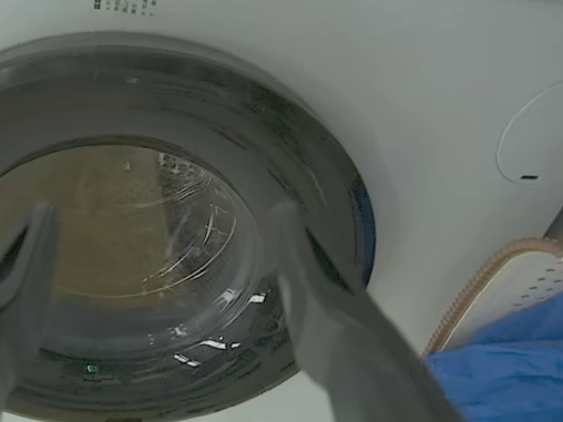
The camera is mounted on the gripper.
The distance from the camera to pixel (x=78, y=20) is 38.0 centimetres.
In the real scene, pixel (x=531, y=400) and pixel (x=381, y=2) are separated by 36.2 centimetres, point to point.
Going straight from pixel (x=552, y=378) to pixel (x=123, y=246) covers 41.0 centimetres.
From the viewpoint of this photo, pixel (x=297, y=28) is 43.2 centimetres away.
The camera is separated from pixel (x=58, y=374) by 60.2 centimetres.
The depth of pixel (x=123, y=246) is 57.9 centimetres.
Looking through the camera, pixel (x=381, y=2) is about 44.0 centimetres away.
